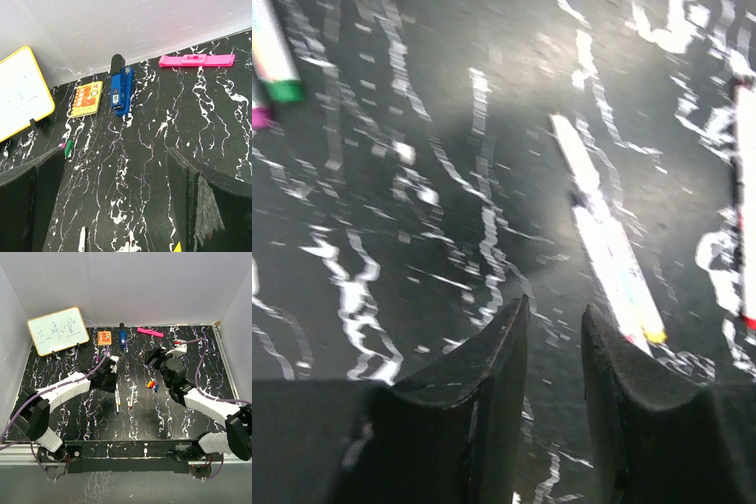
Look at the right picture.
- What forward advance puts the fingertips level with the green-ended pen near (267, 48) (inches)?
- Approximately 3.2 in.
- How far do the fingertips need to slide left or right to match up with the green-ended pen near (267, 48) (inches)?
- Something like 4.4 in to the left.
